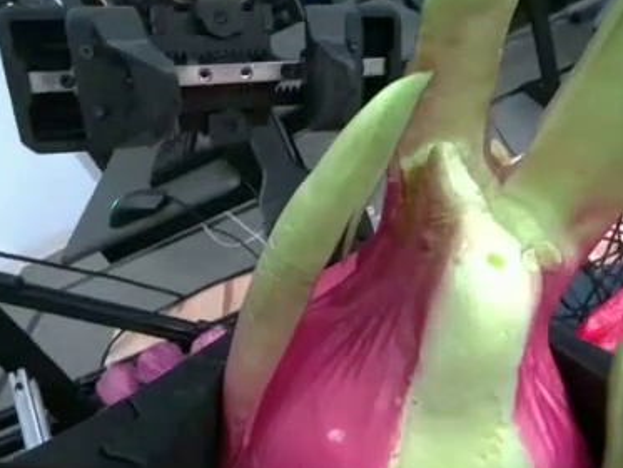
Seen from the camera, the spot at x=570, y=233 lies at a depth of 7.8cm.
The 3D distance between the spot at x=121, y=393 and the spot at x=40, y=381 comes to 12.3cm.
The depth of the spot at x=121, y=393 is 58.4cm.
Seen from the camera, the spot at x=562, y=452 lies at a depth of 7.1cm.
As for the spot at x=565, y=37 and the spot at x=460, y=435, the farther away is the spot at x=565, y=37.
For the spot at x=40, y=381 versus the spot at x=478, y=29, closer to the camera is the spot at x=478, y=29.
